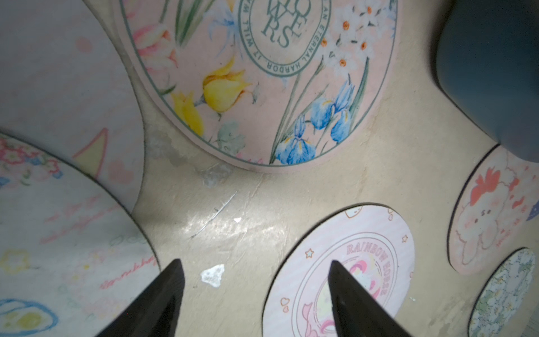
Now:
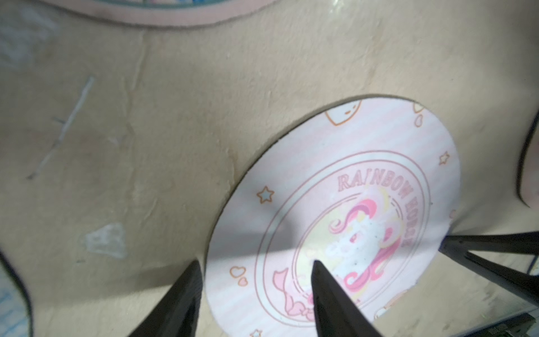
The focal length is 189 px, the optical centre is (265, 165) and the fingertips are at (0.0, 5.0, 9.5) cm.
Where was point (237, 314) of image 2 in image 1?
[276, 334]
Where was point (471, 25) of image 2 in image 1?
[408, 170]
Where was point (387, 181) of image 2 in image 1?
[373, 250]
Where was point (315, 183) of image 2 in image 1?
[335, 248]
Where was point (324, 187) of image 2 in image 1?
[340, 251]
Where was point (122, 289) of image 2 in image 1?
[208, 308]
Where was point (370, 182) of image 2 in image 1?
[364, 250]
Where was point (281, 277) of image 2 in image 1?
[307, 309]
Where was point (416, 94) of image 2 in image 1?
[385, 202]
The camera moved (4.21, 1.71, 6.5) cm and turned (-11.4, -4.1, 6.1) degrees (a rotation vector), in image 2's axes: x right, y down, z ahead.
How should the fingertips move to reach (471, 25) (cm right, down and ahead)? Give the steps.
In image 1: (408, 170)
Lens distortion: small, but non-square pixels can throw off triangulation
Depth ≈ 8.3 cm
Right of the camera ≈ 9.1 cm
Down from the camera ≈ -5.7 cm
From the fingertips = (right, down, depth) − fingertips = (9.1, -5.7, 8.3) − (0.0, 5.0, 9.5) = (9.1, -10.7, -1.2) cm
Would closing now pinch that exact spot? no
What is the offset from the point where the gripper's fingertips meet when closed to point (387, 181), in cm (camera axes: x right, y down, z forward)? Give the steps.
In image 1: (373, 250)
Lens distortion: small, but non-square pixels can throw off triangulation
Depth ≈ 10.2 cm
Right of the camera = (x − centre x) × depth ÷ focal length = (387 − 265) × 10.2 ÷ 189 = 6.6 cm
Down from the camera = (y − centre y) × depth ÷ focal length = (181 − 165) × 10.2 ÷ 189 = 0.9 cm
From the fingertips = (right, down, depth) − fingertips = (6.6, 0.9, 10.2) − (0.0, 5.0, 9.5) = (6.6, -4.1, 0.7) cm
Would closing now pinch that exact spot? no
